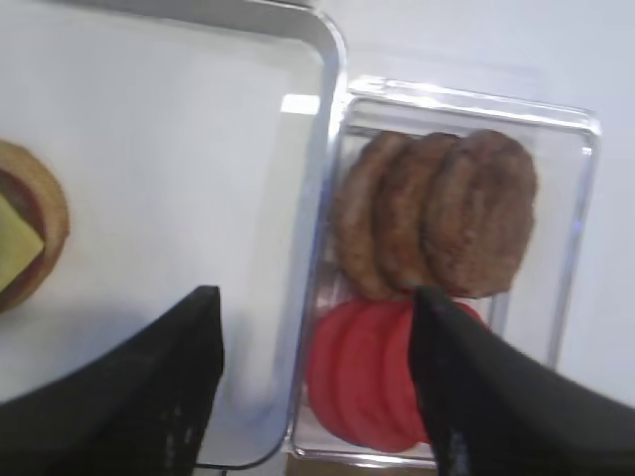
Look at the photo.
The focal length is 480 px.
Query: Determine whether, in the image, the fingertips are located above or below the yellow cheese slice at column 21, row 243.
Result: below
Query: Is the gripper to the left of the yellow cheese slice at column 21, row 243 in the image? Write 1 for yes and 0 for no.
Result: 0
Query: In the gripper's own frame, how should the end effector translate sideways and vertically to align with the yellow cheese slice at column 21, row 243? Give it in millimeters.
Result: left: 145 millimeters and down: 29 millimeters
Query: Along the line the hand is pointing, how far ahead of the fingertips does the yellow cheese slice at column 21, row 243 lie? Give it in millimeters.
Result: 115 millimeters
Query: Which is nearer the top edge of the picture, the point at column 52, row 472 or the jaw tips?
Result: the jaw tips
